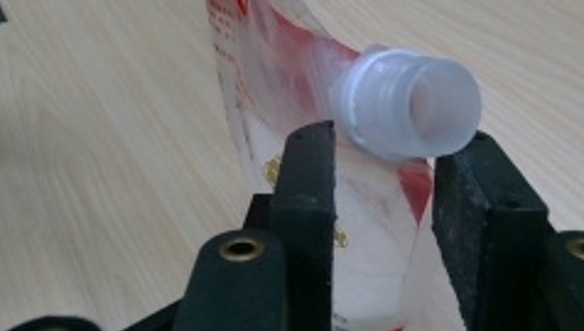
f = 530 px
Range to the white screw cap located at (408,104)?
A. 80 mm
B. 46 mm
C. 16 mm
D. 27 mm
A.
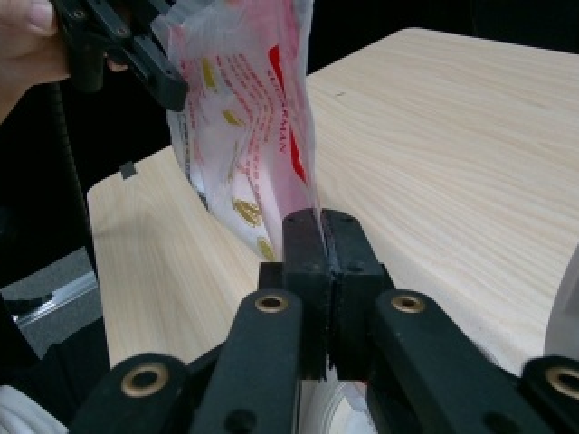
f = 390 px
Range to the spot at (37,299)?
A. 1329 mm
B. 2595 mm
A.
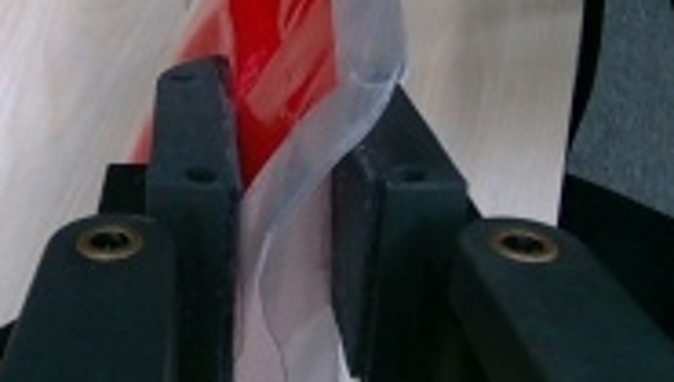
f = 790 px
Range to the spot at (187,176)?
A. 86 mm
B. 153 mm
A.
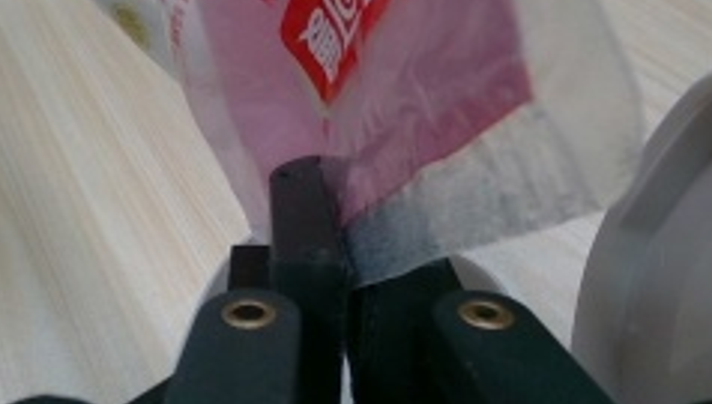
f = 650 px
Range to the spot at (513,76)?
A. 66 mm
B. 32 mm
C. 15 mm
A.
